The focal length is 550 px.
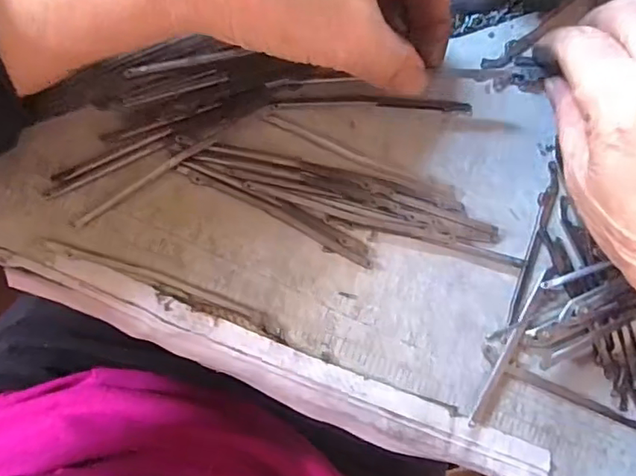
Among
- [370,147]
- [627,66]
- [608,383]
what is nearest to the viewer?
[627,66]

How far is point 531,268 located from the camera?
27.3 centimetres

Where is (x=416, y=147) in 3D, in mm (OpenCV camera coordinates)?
(44, -42, 256)

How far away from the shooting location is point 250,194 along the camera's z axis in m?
0.238

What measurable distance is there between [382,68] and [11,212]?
0.519ft

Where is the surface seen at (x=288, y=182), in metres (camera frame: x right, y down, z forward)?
(-0.013, -0.025, 0.243)

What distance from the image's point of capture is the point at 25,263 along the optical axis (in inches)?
8.62

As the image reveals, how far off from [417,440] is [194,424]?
0.128 m

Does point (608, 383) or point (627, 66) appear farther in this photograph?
point (608, 383)

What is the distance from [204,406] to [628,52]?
0.910 feet

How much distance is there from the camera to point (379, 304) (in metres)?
0.255

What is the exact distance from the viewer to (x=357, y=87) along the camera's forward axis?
239 mm

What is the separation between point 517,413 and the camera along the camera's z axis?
0.271 metres

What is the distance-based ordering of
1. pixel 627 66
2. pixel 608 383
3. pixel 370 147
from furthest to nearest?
pixel 608 383 > pixel 370 147 > pixel 627 66

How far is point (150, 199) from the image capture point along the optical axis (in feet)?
0.755

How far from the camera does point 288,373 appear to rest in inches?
9.53

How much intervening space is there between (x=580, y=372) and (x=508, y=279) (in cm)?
5.8

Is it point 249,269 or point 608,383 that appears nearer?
point 249,269

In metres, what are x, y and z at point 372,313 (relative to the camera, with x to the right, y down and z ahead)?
(0.024, 0.034, 0.254)

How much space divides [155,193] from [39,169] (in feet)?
0.158

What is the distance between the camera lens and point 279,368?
241mm

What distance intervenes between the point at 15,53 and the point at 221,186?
0.098 metres
